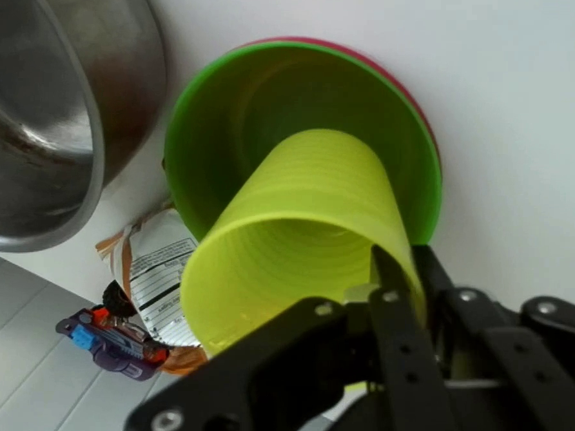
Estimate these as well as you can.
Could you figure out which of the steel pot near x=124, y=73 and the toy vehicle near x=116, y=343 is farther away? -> the toy vehicle
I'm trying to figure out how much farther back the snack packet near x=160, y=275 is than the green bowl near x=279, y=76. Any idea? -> 4.8 cm
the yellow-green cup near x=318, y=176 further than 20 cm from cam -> no
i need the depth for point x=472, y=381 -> 9.5 cm
